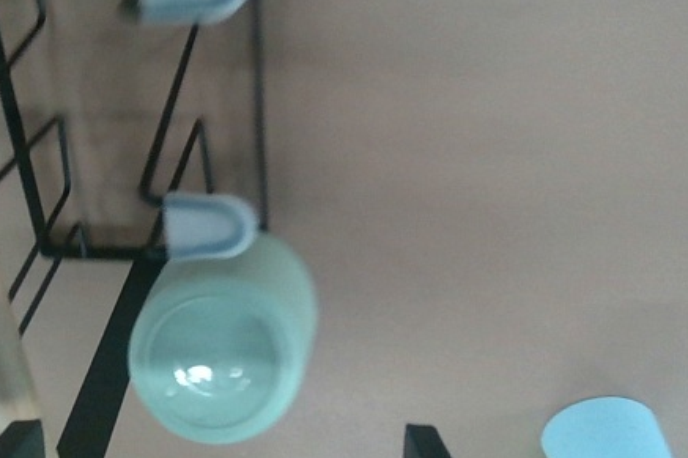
If you start at the bare grey-tipped peg and move toward the mint green cup in the picture, do you go down or up?
[1] down
[2] up
[1]

Does the bare grey-tipped peg have to shift right or left so it's in the horizontal middle of the photo?
[1] left
[2] right
[2]

